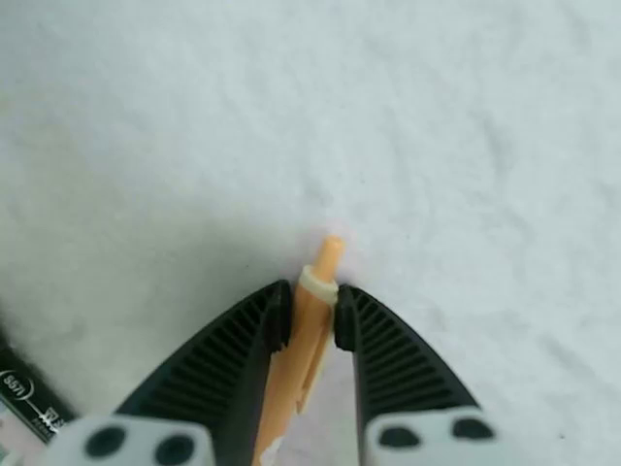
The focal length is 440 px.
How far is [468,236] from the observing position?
138mm

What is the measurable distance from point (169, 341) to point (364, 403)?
94 mm

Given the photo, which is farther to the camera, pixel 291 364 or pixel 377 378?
pixel 291 364

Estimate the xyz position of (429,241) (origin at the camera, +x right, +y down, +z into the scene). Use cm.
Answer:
(3.5, 0.3, 14.0)

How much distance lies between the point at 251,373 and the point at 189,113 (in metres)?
0.08

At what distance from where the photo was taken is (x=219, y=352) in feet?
0.34

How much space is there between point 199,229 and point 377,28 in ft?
0.26

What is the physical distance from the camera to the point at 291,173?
0.438 feet

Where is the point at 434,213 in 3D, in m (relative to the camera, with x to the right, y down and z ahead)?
(0.036, -0.006, 0.136)

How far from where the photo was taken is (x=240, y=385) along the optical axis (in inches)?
3.68

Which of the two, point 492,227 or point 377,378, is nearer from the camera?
point 377,378

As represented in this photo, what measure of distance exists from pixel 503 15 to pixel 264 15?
63 mm

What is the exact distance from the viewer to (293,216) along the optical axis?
0.14 metres

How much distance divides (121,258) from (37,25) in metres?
0.07

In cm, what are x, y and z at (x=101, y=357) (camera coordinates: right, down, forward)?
(-8.0, 4.6, 16.1)

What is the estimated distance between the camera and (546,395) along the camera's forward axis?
158mm

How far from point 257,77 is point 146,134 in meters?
0.04

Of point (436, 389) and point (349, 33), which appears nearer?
point (436, 389)

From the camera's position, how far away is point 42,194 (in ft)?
0.46

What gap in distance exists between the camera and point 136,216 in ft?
0.46

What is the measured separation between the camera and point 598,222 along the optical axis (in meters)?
0.13
